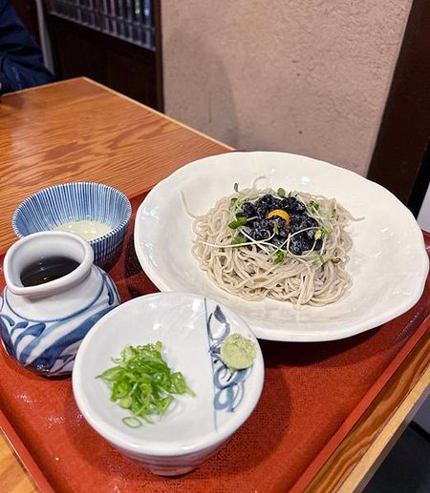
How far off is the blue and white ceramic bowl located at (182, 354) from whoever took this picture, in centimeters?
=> 51.4 cm
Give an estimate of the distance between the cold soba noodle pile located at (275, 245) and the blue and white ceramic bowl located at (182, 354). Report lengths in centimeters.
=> 16.1 cm
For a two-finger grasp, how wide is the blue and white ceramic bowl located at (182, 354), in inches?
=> 5.0 in
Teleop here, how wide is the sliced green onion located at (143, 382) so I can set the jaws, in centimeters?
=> 5.1 cm
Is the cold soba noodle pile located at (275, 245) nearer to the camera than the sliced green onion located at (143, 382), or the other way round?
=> the sliced green onion
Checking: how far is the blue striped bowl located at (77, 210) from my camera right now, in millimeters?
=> 656 mm
